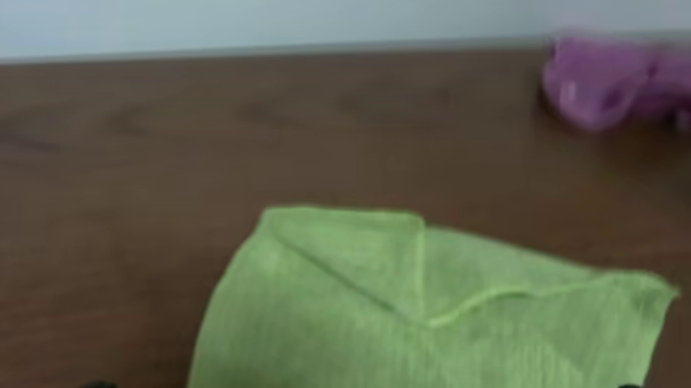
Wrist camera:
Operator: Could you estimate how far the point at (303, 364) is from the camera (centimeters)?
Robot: 30.2 centimeters
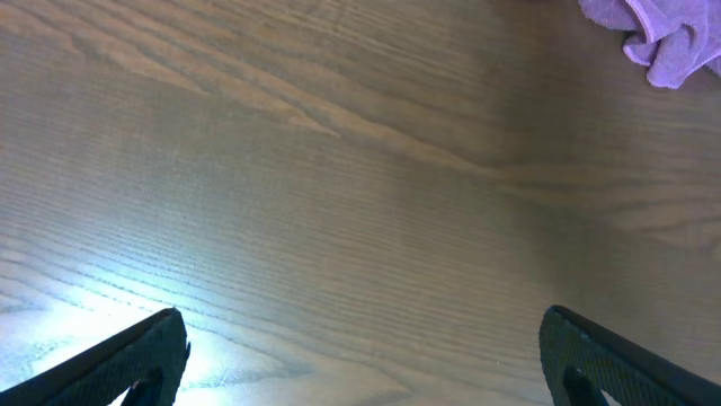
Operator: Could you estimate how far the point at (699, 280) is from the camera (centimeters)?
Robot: 33.6 centimeters
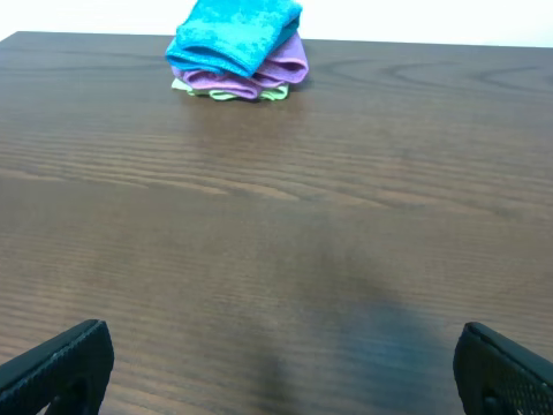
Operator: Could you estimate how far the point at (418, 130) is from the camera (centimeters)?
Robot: 38.8 centimeters
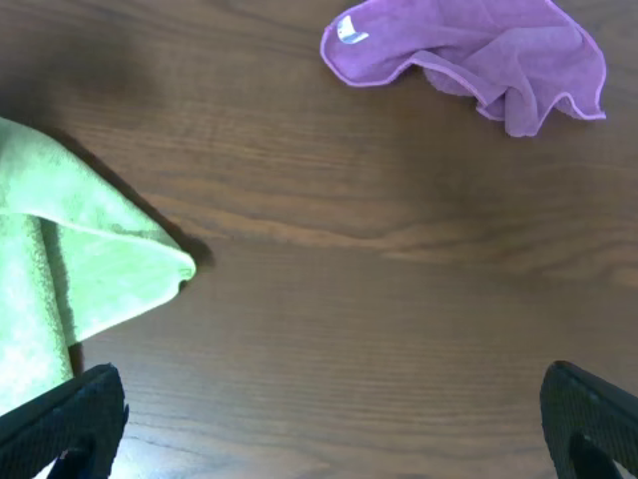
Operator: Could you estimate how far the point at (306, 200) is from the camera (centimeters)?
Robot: 40.0 centimeters
